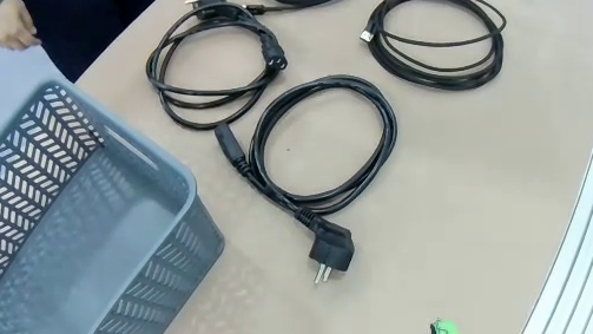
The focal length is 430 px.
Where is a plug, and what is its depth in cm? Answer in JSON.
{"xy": [333, 248], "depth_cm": 35.7}
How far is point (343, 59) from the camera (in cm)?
46.5
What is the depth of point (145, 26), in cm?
50.5
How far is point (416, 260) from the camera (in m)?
0.386
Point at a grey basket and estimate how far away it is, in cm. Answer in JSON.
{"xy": [79, 236], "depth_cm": 40.9}
